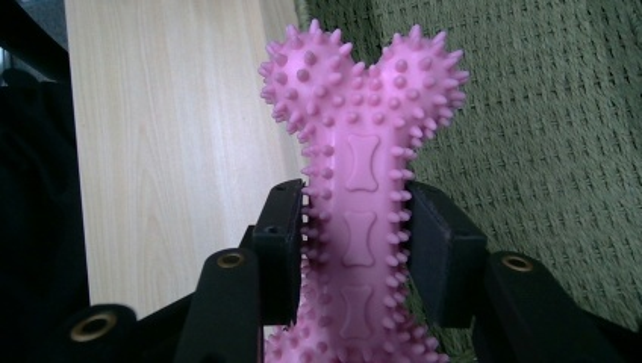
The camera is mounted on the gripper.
The Euclidean distance from the pink spiky bone toy at 356,204 to the point at 374,55 measures 0.24 m.
The estimated depth of the pink spiky bone toy at 356,204 from the camera is 0.08 m.
The camera depth at the point at 190,165 is 0.30 m.
From the lens, the point at 41,91 is about 0.41 m away.
